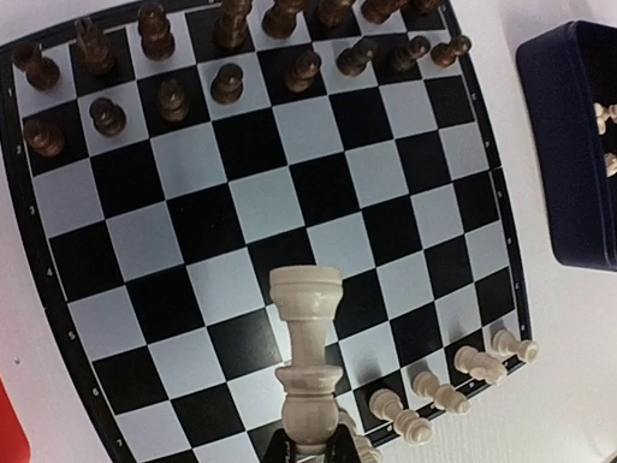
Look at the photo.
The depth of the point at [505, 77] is 26.6cm.
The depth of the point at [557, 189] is 26.4cm.
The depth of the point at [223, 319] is 19.8cm.
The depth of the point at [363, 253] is 21.8cm.
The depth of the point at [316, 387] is 8.3cm.
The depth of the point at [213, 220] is 19.5cm.
